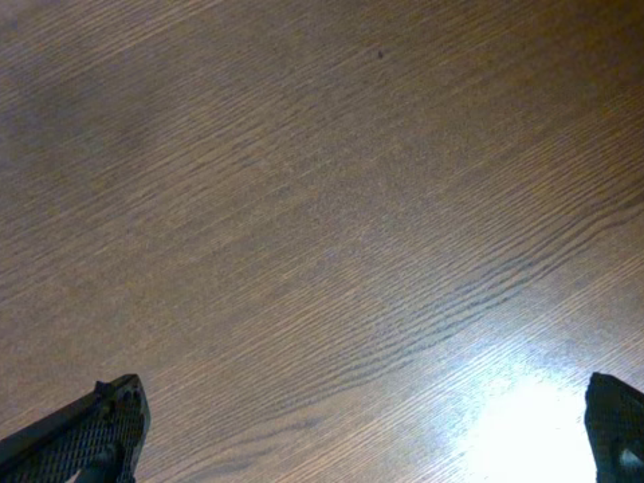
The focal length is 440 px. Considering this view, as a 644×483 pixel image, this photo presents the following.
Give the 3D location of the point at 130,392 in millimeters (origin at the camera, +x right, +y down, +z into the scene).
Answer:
(-40, 32, 95)

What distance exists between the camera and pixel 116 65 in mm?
294

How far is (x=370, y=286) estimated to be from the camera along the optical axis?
29.7cm

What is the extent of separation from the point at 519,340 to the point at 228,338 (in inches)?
7.97

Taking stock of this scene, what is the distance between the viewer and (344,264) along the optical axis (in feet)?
0.972

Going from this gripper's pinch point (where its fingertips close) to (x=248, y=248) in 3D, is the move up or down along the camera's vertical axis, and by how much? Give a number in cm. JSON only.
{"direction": "up", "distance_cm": 3.0}

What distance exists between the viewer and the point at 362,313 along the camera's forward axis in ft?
0.972

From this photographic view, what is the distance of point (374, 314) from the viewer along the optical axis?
0.297m

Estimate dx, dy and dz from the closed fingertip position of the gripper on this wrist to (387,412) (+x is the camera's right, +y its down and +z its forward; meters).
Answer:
(0.038, 0.083, 0.202)

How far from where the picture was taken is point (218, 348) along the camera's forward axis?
0.294 m

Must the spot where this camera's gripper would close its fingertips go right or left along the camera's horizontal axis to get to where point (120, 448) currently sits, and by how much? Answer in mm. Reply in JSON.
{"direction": "left", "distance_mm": 48}

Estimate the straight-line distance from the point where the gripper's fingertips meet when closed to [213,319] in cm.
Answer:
21.4

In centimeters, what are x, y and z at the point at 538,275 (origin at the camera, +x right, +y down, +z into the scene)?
(15.6, 2.5, 30.0)

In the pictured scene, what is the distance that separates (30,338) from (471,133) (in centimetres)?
32.1

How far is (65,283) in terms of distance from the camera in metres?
0.291

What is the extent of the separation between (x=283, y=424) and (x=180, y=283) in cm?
11.6

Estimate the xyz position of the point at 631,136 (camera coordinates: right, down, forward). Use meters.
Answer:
(0.231, -0.079, 0.304)

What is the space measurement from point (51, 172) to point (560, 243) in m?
0.348

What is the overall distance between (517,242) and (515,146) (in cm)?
6.8

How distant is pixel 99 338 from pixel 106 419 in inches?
9.03

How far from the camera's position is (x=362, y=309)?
0.296 meters

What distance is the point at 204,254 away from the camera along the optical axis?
29.4 centimetres
